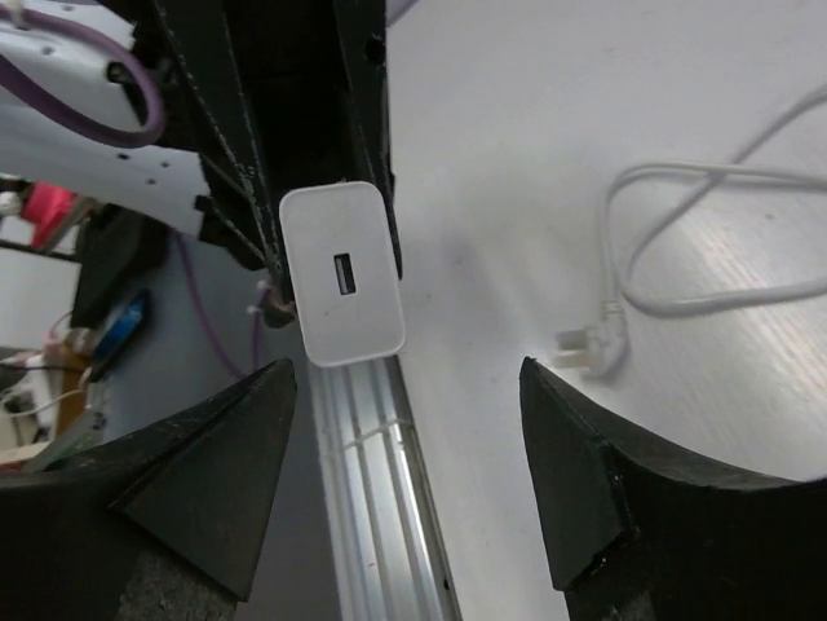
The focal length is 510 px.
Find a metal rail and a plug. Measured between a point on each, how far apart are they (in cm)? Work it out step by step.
Metal rail: at (375, 492), depth: about 40.4 cm
Plug: at (605, 344), depth: about 33.4 cm
Gap in the image plane: about 20.0 cm
Depth gap = 40.4 - 33.4 = 7.0 cm
Straight-line distance = sqrt(gap in the image plane^2 + depth gap^2) = sqrt(20.0^2 + 7.0^2) = 21.2 cm
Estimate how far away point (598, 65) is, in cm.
42.0
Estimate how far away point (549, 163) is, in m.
0.42
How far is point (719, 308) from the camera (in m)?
0.30
